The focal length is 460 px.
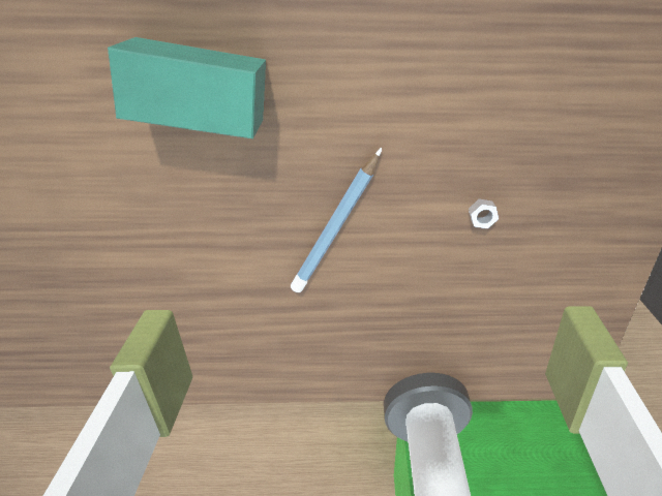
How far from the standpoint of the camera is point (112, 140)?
0.332 m

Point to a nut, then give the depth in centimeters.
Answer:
[487, 218], 34.9 centimeters

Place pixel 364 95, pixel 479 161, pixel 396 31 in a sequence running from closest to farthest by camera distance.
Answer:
pixel 396 31 < pixel 364 95 < pixel 479 161

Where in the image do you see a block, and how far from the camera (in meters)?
[187,87], 0.270 meters

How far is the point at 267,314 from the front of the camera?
41.4 cm

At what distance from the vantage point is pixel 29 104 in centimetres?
32.1

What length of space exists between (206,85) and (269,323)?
0.222 metres

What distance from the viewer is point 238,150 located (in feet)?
1.089

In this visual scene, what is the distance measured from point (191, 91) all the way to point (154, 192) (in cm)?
10.8

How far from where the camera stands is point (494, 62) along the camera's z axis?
0.292m

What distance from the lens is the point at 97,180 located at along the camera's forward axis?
13.73 inches

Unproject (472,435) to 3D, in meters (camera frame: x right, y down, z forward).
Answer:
(0.475, 0.632, 1.497)

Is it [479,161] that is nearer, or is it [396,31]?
[396,31]

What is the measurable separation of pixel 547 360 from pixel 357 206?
0.256 metres

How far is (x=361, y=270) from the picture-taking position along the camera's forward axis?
15.14 inches

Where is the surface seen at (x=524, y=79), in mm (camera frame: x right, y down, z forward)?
(130, -113, 297)

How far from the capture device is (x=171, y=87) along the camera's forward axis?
0.270 m

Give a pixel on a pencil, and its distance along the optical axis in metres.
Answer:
(335, 223), 0.350 metres

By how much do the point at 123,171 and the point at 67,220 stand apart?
6.7 cm
